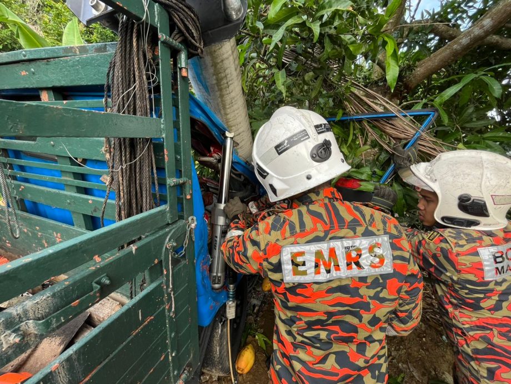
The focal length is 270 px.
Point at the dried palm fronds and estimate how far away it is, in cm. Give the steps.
Position in the image: (372, 104)
Opposite edges: (287, 49), (435, 154)
Size in pixels = sqrt((435 - 287)^2 + (154 - 49)^2) = 181 px
True size ≈ 82.2 cm
Depth = focal length * true size / size in pixels = 270 * 82.2 / 181 = 122.6 cm
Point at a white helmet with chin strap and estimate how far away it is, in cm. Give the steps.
Position in the image: (295, 153)
Opposite edges: (257, 177), (331, 130)
Size in pixels = sqrt((331 - 257)^2 + (177 - 130)^2) = 88 px
True size ≈ 28.3 cm
Depth = focal length * true size / size in pixels = 270 * 28.3 / 88 = 86.8 cm
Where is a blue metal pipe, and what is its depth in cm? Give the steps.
Position in the image: (392, 114)
Opposite edges: (326, 120), (432, 123)
Size in pixels = sqrt((432 - 326)^2 + (123 - 120)^2) = 106 px
True size ≈ 46.3 cm
Depth = focal length * true size / size in pixels = 270 * 46.3 / 106 = 117.9 cm
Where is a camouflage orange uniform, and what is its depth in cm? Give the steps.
Position in the image: (330, 286)
Opposite edges: (292, 202), (377, 381)
Size in pixels = sqrt((377 - 292)^2 + (381 - 202)^2) = 198 px
True size ≈ 60.0 cm
Depth = focal length * true size / size in pixels = 270 * 60.0 / 198 = 81.8 cm
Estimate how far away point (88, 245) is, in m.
0.563
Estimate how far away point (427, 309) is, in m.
1.674
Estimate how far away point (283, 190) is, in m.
0.901
